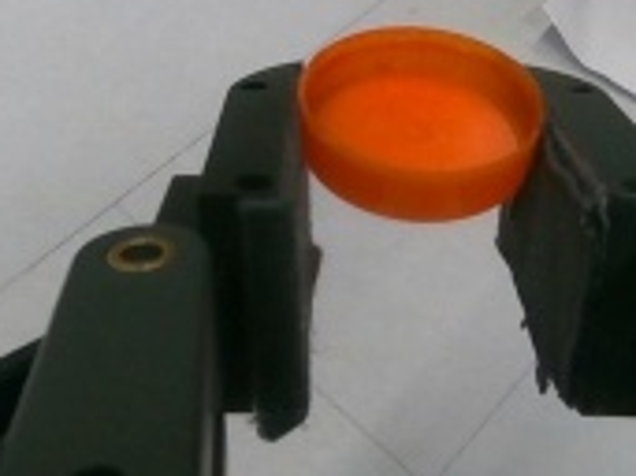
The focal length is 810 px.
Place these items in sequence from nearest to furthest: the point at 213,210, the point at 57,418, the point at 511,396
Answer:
1. the point at 57,418
2. the point at 213,210
3. the point at 511,396

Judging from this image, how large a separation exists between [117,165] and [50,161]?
1.6cm

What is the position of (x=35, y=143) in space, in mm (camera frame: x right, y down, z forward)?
(-67, -23, 193)

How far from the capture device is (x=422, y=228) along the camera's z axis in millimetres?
179

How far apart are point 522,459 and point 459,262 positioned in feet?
0.144

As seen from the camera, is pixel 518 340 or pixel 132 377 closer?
pixel 132 377

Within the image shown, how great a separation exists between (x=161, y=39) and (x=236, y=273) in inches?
5.81

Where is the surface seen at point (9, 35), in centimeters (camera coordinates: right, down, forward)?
(-8.0, -5.3, 21.1)

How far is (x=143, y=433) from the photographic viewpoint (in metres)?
0.054

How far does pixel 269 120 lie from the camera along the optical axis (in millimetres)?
89

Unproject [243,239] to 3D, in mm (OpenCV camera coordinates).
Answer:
(-7, 0, 76)

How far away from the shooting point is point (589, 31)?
21.0 centimetres

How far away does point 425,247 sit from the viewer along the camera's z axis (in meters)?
0.177

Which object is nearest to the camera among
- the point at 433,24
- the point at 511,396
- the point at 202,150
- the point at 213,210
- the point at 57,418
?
the point at 57,418

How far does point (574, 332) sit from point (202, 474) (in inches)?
1.71

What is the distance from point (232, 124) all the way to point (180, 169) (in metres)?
0.102

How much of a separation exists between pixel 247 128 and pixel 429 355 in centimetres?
8.9

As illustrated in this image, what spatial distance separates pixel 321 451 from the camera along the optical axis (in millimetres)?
154

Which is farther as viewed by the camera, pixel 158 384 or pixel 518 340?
pixel 518 340

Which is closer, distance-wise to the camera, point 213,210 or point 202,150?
point 213,210

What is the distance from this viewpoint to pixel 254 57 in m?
0.207

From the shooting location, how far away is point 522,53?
0.679 feet

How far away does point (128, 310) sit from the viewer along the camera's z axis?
0.066 m
